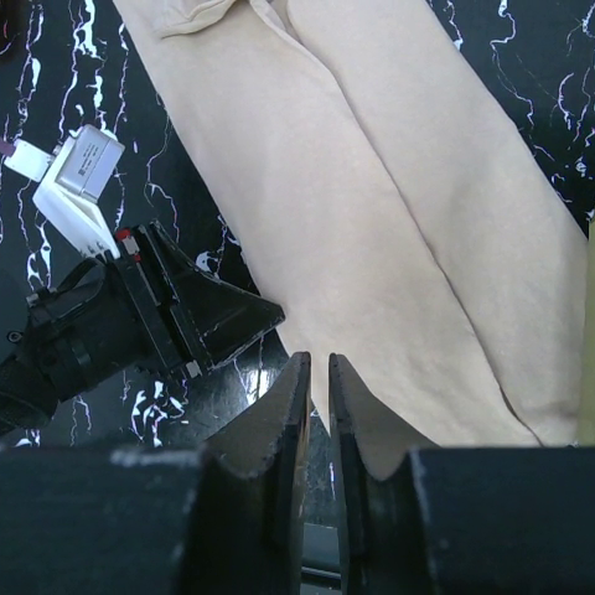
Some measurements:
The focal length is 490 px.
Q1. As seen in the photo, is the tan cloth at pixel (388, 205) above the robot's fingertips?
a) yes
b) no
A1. a

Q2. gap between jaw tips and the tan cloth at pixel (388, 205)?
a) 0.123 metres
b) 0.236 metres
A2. b

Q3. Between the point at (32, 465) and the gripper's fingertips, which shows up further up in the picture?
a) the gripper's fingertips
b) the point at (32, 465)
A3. a

